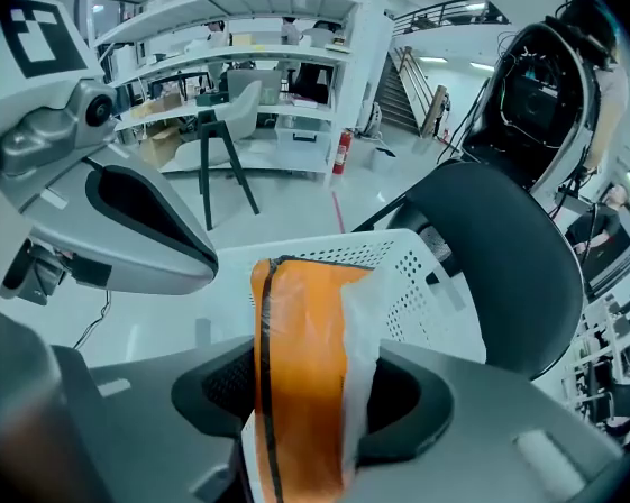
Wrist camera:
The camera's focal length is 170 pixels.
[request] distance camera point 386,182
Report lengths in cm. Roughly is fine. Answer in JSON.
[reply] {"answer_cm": 173}
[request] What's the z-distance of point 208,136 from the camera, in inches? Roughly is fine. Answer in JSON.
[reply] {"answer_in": 24}
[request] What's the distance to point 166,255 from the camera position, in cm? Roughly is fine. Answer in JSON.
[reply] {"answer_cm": 7}
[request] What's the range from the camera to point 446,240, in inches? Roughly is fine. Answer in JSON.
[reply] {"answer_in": 11}
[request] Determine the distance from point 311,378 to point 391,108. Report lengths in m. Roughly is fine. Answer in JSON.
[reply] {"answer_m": 4.74}
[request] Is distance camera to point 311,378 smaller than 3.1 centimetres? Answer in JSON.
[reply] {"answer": false}
